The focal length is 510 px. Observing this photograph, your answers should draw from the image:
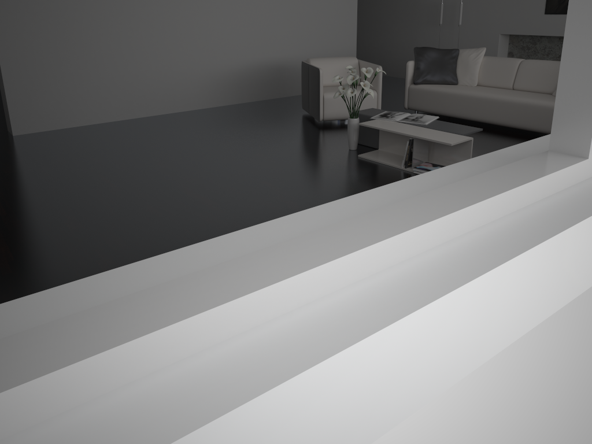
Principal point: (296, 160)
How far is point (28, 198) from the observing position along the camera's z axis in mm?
3771

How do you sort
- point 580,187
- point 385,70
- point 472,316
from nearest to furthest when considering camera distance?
point 580,187 < point 472,316 < point 385,70

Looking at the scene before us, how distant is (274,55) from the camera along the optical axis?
7486mm

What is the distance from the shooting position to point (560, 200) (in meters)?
1.25

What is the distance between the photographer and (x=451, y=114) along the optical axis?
594cm

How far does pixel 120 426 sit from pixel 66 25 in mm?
5923

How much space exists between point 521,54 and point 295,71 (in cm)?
354

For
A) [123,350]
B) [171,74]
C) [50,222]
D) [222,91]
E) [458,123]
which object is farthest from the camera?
[222,91]

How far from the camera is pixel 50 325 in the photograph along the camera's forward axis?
0.69 metres

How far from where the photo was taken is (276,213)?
342 centimetres

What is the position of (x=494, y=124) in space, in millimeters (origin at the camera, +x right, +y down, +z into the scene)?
(2167, -404, 5572)

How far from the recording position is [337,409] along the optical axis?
1471mm

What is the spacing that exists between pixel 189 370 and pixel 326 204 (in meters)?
0.63

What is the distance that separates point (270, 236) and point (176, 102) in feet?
19.4

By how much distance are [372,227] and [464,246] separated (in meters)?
0.20

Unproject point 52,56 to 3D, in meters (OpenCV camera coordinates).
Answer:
(-2.72, -1.16, 5.70)

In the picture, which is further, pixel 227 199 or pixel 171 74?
pixel 171 74

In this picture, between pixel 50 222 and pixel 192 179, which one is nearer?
pixel 50 222

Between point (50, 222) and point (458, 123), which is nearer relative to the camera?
point (50, 222)

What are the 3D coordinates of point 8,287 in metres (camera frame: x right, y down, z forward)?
(-1.44, 0.64, 2.56)

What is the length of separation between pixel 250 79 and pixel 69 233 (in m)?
4.54

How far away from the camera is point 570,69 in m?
1.37

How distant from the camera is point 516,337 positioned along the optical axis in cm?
210
